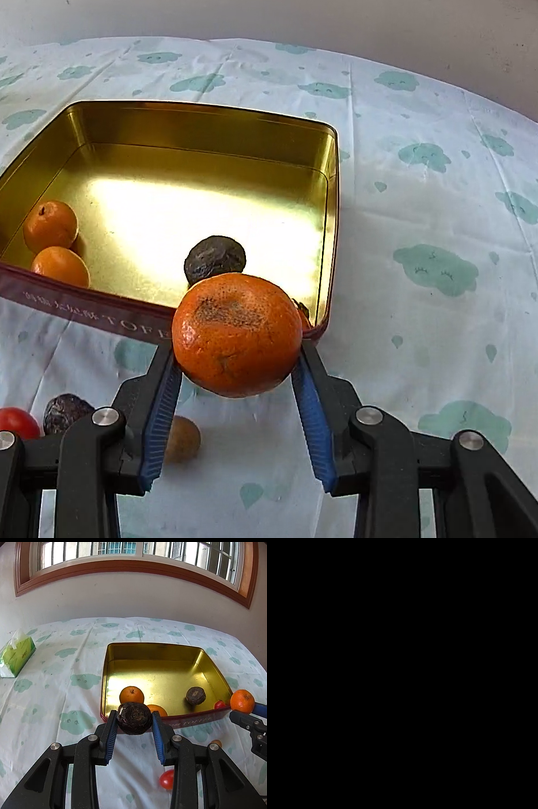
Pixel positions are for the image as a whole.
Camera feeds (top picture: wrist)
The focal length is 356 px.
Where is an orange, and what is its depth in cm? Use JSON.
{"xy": [237, 332], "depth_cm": 9.8}
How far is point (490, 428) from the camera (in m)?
0.162
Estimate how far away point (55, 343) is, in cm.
19.8
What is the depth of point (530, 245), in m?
0.250
